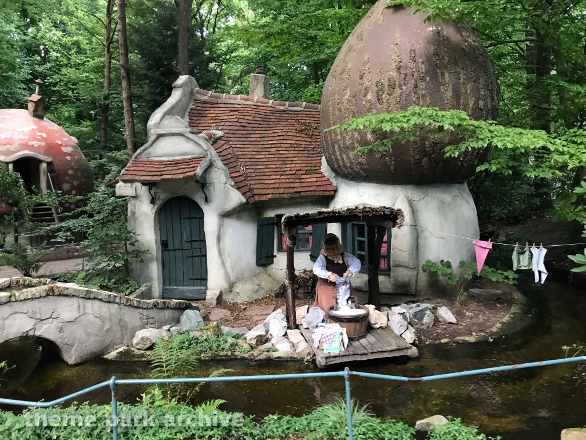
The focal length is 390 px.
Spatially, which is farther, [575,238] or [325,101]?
[575,238]

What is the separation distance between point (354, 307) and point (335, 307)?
34 cm

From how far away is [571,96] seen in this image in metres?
7.88

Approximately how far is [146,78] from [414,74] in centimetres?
1192

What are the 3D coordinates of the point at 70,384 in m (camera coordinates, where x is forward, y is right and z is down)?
(5.88, -3.35, 2.47)

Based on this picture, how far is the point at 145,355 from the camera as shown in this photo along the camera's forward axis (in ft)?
21.8

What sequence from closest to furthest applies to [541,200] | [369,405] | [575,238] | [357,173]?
[369,405]
[357,173]
[575,238]
[541,200]

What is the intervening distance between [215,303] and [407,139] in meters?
5.53

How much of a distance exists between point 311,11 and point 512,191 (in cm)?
901

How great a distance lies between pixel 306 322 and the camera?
696 centimetres

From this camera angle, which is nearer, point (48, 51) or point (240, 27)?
point (240, 27)

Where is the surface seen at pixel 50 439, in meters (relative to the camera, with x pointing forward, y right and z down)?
(3.68, -2.28, 2.07)

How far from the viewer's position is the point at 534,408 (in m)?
4.92

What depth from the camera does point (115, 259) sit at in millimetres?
8664

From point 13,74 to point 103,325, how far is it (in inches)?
658

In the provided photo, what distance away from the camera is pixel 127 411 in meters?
3.96

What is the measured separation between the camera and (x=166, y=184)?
9.12 meters

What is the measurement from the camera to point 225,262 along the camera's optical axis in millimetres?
9266

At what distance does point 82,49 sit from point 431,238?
21982 mm

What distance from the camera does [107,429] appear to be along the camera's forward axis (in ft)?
12.3

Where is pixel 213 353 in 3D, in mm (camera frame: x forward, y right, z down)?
(6633, -1357, 2271)

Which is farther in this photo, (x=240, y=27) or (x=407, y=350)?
(x=240, y=27)

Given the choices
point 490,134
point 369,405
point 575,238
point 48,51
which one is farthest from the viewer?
point 48,51
